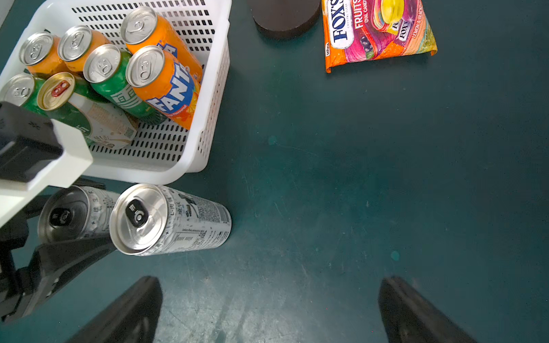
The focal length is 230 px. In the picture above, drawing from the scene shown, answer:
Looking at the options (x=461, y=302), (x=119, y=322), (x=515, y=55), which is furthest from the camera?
(x=515, y=55)

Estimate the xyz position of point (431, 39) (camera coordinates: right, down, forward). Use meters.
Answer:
(0.223, -0.177, 0.328)

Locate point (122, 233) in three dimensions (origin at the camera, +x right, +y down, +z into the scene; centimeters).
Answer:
(-12.8, 4.8, 18.9)

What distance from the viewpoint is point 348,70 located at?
36.0cm

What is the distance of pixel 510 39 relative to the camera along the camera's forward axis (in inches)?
13.14

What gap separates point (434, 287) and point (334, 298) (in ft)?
0.366

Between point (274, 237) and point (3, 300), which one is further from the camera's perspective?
point (274, 237)

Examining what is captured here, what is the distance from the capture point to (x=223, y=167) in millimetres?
352

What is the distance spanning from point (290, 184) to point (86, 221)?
0.760 feet

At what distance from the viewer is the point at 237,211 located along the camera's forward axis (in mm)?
331

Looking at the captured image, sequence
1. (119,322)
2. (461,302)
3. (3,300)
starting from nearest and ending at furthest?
1. (119,322)
2. (3,300)
3. (461,302)

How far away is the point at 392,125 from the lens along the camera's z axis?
12.91 inches

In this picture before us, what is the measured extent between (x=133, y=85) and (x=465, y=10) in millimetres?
492

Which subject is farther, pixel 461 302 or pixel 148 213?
pixel 461 302

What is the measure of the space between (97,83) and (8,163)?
0.191 m

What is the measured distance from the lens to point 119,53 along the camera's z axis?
0.922 ft

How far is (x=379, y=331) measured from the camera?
271 mm

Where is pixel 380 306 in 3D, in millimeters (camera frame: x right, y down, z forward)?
(42, 49, 94)

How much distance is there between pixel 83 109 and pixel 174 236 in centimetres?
23.1

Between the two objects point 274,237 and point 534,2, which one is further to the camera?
point 534,2

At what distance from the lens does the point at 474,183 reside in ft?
0.965

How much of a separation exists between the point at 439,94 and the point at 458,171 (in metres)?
0.105

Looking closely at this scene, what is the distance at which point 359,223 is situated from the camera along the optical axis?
11.91 inches
